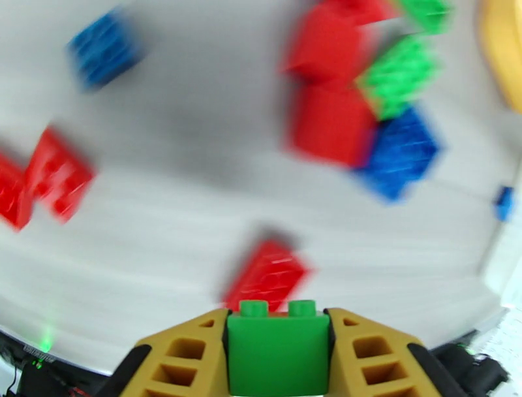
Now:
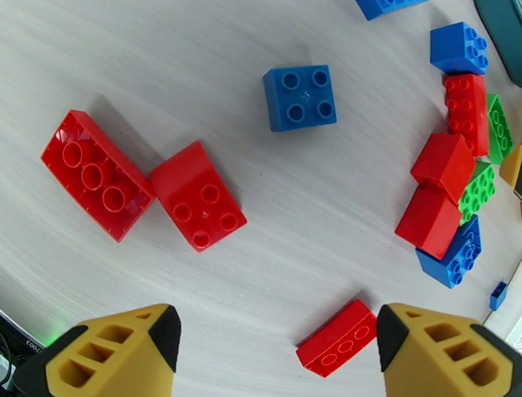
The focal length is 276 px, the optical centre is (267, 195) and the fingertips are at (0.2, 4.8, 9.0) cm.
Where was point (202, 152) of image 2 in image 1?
[49, 134]
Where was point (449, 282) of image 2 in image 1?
[385, 195]
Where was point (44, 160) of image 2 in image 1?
out of view
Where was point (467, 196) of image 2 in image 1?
[381, 78]
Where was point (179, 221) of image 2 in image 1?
[41, 196]
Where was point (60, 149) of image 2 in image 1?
out of view
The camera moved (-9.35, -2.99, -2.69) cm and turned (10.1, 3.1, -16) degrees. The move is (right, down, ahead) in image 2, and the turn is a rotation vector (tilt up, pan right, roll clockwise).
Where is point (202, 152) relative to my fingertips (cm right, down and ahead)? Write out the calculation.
In image 1: (49, 134)
Lens distortion: too large to triangulate
Estimated depth ≈ 13.4 cm
Right of the camera ≈ -3.3 cm
Down from the camera ≈ -2.2 cm
From the fingertips = (right, down, depth) − fingertips = (-3.3, -2.2, 13.4) − (0.2, 4.8, 9.0) = (-3.5, -7.0, 4.4) cm
Would the fingertips close on that exact spot? no
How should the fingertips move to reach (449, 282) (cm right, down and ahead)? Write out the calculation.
In image 1: (385, 195)
Lens distortion: too large to triangulate
Estimated depth ≈ 17.0 cm
Right of the camera ≈ 14.3 cm
Down from the camera ≈ 6.8 cm
From the fingertips = (right, down, depth) − fingertips = (14.3, 6.8, 17.0) − (0.2, 4.8, 9.0) = (14.1, 2.0, 8.0) cm
Would the fingertips close on that exact spot? no
